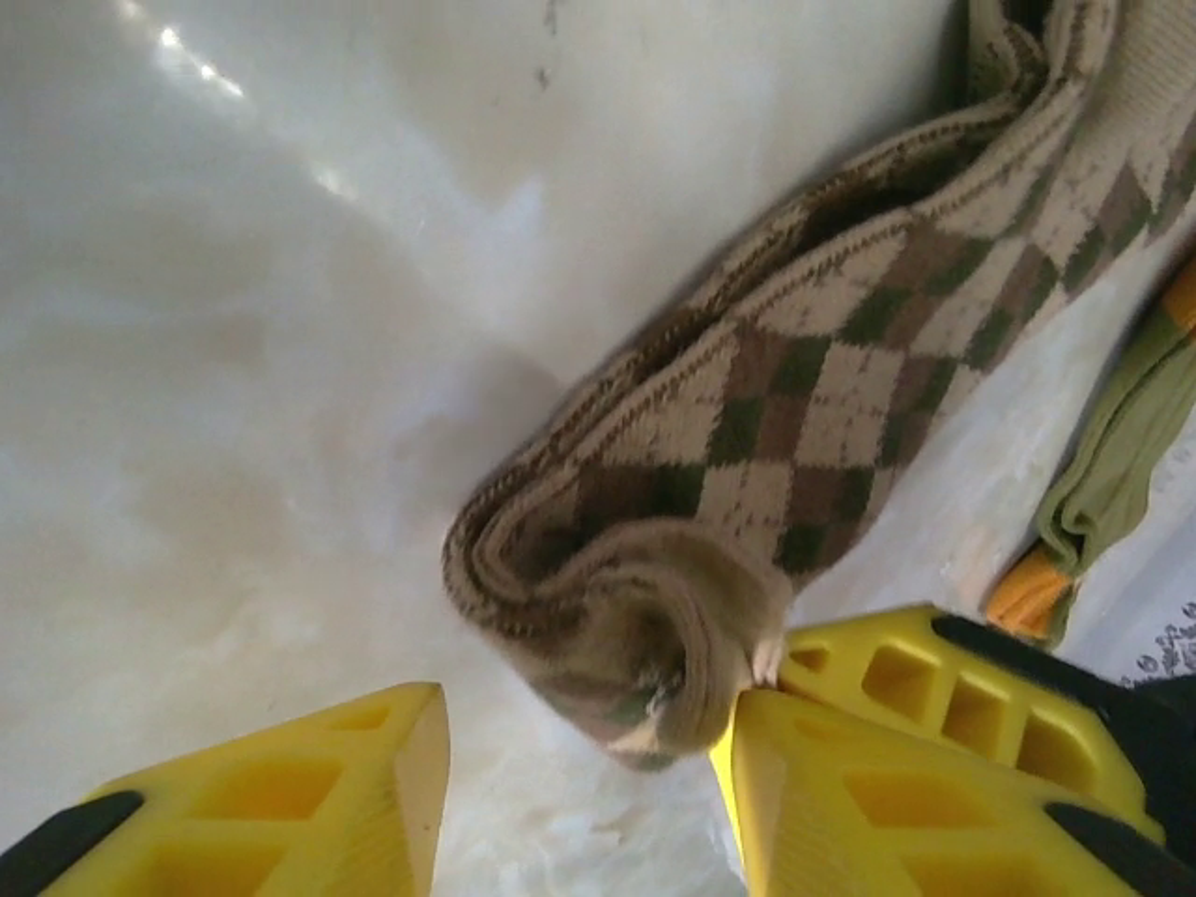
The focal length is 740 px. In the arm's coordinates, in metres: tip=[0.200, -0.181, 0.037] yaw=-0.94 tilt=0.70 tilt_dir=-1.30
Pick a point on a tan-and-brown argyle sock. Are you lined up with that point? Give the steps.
Tan-and-brown argyle sock: pixel (628, 559)
Going straight down, the gripper lands at: (576, 705)
Offset right in the picture ≈ 0.011 m
Offset up in the picture ≈ 0.018 m
Picture right, in the arm's axes = (cos(yaw), sin(yaw)) = (cos(-0.94), sin(-0.94)) = (0.590, -0.808)
Picture up, in the arm's axes = (-sin(yaw), cos(yaw)) = (0.808, 0.590)
Move = offset right × picture right + offset up × picture up = 0.011 × (0.590, -0.808) + 0.018 × (0.808, 0.590) = (0.021, 0.002) m
New position = tip + move = (0.200, -0.181) + (0.021, 0.002) = (0.221, -0.179) m
Length of the move = √(0.021² + 0.002²) = 0.021 m
Lined up (within 0.02 m)? 0.021 ≥ 0.02, so no
